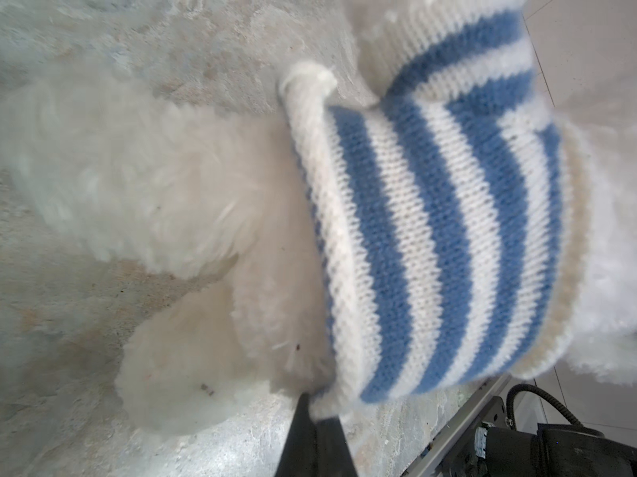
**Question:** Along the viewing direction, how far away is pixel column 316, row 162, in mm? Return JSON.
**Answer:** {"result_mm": 61}

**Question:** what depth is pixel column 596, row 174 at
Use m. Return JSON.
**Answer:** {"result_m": 0.067}

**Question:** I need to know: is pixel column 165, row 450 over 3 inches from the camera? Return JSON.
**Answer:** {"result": true}

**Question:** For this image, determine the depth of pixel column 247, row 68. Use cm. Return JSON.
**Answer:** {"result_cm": 27.2}

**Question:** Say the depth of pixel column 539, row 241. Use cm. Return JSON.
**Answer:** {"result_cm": 6.6}

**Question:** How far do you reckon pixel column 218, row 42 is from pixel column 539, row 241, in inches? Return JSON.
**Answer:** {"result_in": 11.7}

